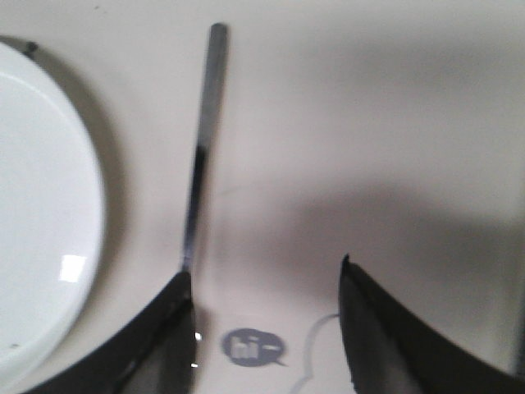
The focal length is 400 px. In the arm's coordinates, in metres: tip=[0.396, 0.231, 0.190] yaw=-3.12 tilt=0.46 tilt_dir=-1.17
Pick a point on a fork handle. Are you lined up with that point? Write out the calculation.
Fork handle: at (202, 139)
Spot straight below the gripper: (297, 264)
Offset right in the picture ≈ -0.043 m
Offset up in the picture ≈ 0.060 m
Picture right, in the arm's axes = (cos(yaw), sin(yaw)) = (cos(-3.12), sin(-3.12)) = (-1.000, -0.022)
Picture up, in the arm's axes = (-sin(yaw), cos(yaw)) = (0.022, -1.000)
Move = offset right × picture right + offset up × picture up = -0.043 × (-1.000, -0.022) + 0.060 × (0.022, -1.000) = (0.044, -0.059) m
Target = tip + move = (0.396, 0.231) + (0.044, -0.059) = (0.440, 0.172) m
Distance to move = √(0.044² + (-0.059)²) = 0.074 m
Lined up (within 0.02 m)? 0.074 ≥ 0.02, so no
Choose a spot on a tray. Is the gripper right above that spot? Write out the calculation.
Tray: at (369, 106)
Spot straight below the gripper: (297, 264)
Offset right in the picture ≈ 0.037 m
Offset up in the picture ≈ 0.072 m
Picture right, in the arm's axes = (cos(yaw), sin(yaw)) = (cos(-3.12), sin(-3.12)) = (-1.000, -0.022)
Picture up, in the arm's axes = (-sin(yaw), cos(yaw)) = (0.022, -1.000)
Move = offset right × picture right + offset up × picture up = 0.037 × (-1.000, -0.022) + 0.072 × (0.022, -1.000) = (-0.035, -0.073) m
Target = tip + move = (0.396, 0.231) + (-0.035, -0.073) = (0.361, 0.158) m
Distance to move = √((-0.035)² + (-0.073)²) = 0.081 m
Lined up (within 0.02 m)? 0.081 ≥ 0.02, so no
